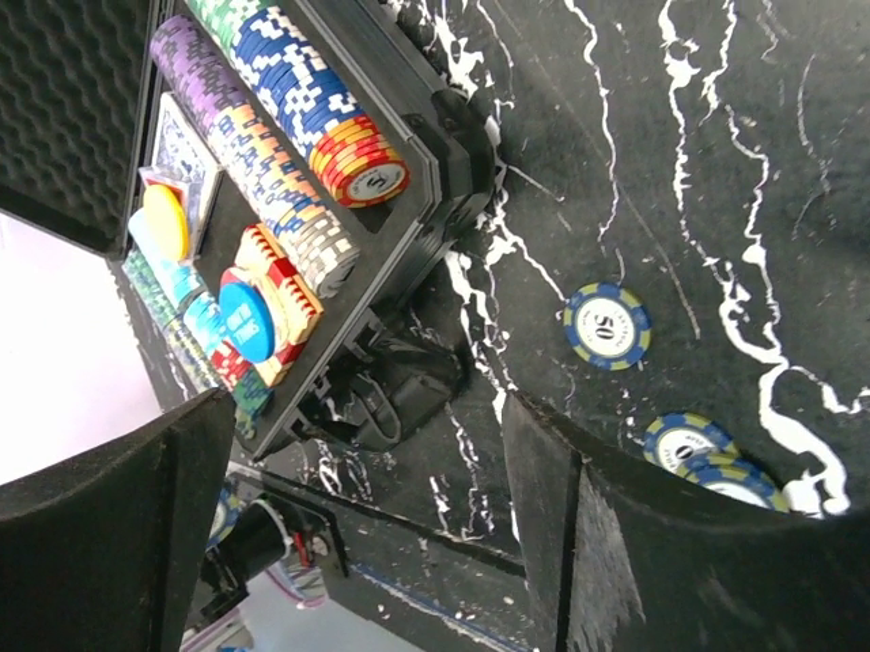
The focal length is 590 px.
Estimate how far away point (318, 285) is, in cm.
28.7
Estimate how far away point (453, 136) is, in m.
0.243
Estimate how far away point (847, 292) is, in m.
0.191
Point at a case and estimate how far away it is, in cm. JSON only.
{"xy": [7, 88], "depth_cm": 42.5}
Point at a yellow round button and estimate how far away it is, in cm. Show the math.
Pixel: (159, 203)
Edge pixels: (156, 185), (179, 260)
Apparent span = sqrt((179 - 156)**2 + (260 - 185)**2) = 78 px
Physical span ~ 4.9 cm
Depth = focal length * physical span / apparent span = 590 * 4.9 / 78 = 37.1 cm
